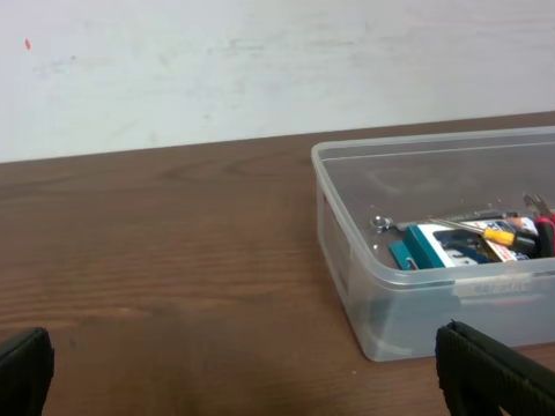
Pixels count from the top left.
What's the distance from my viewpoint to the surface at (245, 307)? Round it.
~13 in

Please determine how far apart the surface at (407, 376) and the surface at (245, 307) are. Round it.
~5 in

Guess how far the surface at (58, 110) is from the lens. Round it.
~21 in

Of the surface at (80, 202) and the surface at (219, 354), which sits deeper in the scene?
The surface at (80, 202)

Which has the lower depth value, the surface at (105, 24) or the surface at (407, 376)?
The surface at (407, 376)

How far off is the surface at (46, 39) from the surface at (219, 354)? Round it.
~19 in

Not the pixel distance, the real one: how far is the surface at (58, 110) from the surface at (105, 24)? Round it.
~6 in

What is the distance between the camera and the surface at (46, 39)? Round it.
~19 in

